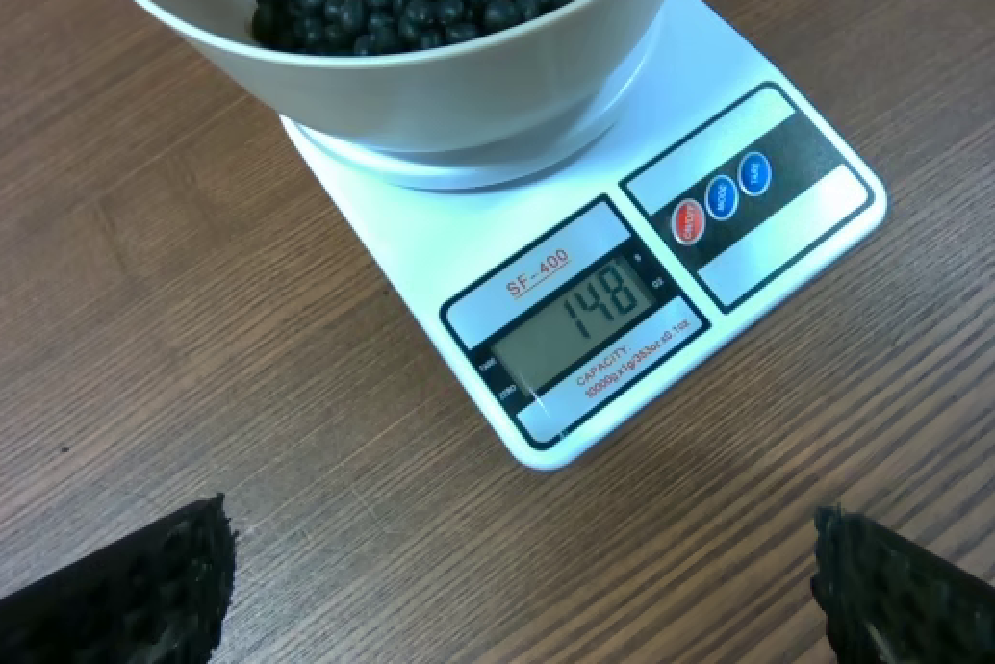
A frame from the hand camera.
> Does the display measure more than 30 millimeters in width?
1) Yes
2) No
2)
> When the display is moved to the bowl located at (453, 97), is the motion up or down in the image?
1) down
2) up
2)
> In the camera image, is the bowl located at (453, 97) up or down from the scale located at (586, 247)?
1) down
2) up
2)
